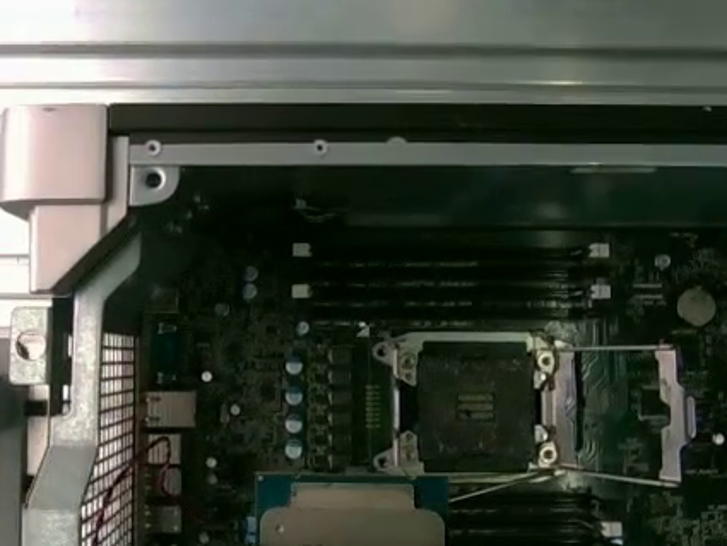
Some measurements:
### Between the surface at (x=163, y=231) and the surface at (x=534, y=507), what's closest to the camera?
the surface at (x=163, y=231)

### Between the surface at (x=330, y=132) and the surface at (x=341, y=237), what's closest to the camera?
the surface at (x=330, y=132)

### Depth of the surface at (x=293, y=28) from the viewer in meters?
0.386 m

